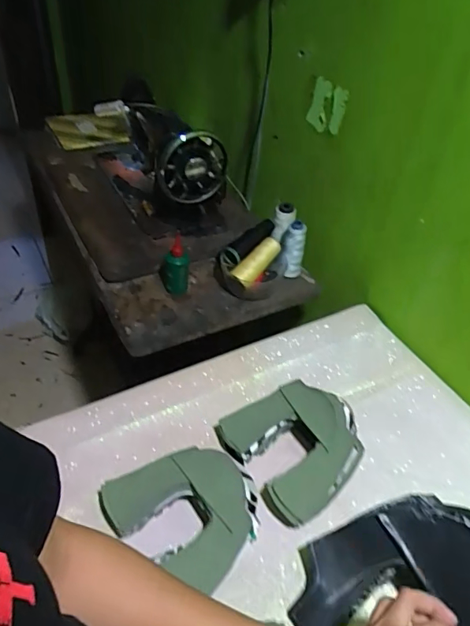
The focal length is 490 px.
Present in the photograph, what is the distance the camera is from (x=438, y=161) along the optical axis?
31.02 inches

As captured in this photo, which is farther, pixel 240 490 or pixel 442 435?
pixel 442 435

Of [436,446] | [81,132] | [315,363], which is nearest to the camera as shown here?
[436,446]

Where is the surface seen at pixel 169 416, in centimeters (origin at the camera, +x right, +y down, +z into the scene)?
(-9.2, 14.6, 68.6)

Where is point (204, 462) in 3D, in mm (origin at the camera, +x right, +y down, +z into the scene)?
(-36, 179, 584)

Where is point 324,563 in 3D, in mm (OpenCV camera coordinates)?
(99, 276, 536)

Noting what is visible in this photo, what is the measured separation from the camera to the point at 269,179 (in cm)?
113.5

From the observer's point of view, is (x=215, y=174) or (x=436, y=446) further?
(x=215, y=174)

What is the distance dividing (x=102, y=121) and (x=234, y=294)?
655 mm

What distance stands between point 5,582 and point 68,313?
5.591ft

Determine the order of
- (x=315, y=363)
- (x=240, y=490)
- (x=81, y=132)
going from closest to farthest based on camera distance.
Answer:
(x=240, y=490) < (x=315, y=363) < (x=81, y=132)

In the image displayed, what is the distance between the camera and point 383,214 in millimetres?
1015

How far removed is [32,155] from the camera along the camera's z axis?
1.165 meters

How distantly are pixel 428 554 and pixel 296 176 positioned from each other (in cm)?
82.2

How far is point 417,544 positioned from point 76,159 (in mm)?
1014

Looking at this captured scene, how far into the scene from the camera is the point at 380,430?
71.6cm

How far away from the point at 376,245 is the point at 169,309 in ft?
1.634

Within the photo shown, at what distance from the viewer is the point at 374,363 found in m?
0.809

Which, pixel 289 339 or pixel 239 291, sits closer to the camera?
pixel 289 339

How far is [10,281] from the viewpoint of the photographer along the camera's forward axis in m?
1.869

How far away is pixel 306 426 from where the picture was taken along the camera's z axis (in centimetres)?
63.8

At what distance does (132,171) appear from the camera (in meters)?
1.100

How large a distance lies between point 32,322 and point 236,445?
4.335ft
